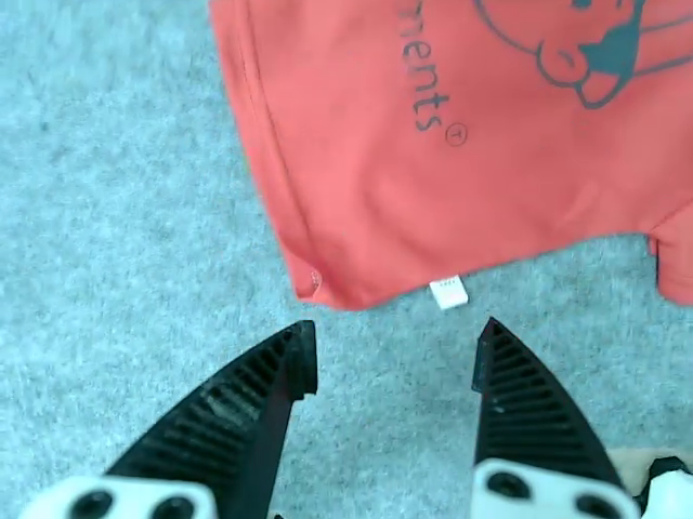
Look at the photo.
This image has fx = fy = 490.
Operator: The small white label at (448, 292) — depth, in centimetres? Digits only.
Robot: 25.7
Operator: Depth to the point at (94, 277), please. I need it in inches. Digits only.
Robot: 9.9
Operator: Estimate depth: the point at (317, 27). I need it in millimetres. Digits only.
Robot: 227
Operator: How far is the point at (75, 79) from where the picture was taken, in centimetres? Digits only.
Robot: 23.2
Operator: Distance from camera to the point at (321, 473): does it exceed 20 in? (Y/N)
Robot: N
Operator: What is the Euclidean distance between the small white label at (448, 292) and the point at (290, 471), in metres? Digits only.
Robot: 0.134
